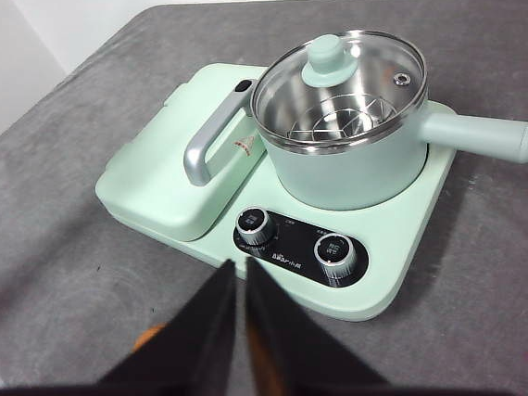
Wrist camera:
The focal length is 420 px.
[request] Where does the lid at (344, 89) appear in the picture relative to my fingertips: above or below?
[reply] Above.
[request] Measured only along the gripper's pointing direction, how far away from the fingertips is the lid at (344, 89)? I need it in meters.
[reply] 0.263 meters.
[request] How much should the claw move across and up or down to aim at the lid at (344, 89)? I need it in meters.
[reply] Right by 0.092 meters, up by 0.007 meters.
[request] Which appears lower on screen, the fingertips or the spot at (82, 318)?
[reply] The spot at (82, 318).
